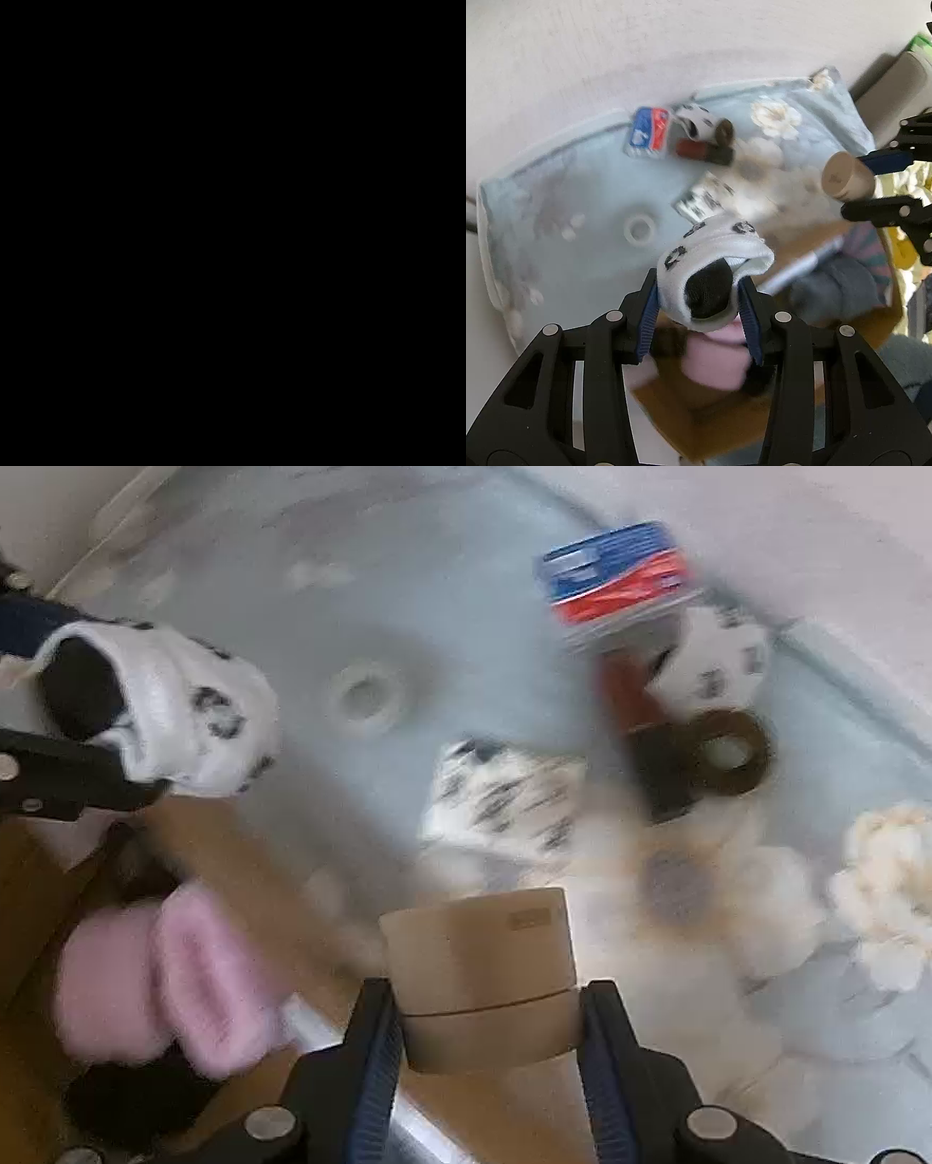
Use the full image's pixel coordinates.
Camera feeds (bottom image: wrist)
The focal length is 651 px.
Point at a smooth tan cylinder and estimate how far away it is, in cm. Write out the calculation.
Position in the image: (483, 981)
Edge pixels: (397, 999), (574, 968)
Size in pixels = √((574 − 397)² + (999 − 968)²) = 180 px
Real size ≈ 3.1 cm
Depth = focal length × real size / size in pixels = 651 × 3.1 / 180 = 11.2 cm
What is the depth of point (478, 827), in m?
0.263
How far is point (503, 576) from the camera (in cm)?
31.5
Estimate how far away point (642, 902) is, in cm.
26.9
